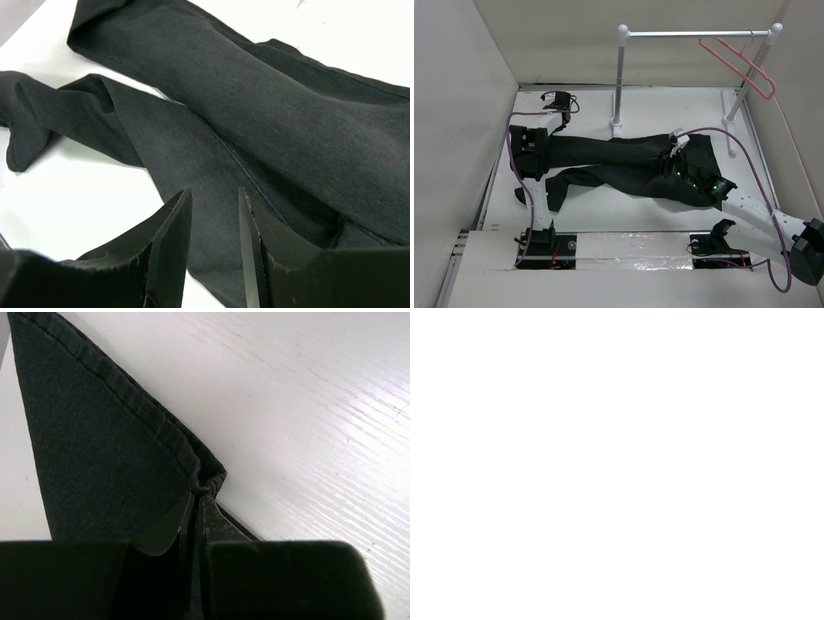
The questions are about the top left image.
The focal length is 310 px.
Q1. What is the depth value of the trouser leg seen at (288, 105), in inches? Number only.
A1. 11

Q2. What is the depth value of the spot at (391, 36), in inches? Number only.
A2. 13

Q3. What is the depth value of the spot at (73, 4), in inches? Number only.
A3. 23

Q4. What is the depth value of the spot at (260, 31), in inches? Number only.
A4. 16

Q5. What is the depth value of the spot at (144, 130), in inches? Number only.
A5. 14

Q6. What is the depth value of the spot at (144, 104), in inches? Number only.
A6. 15

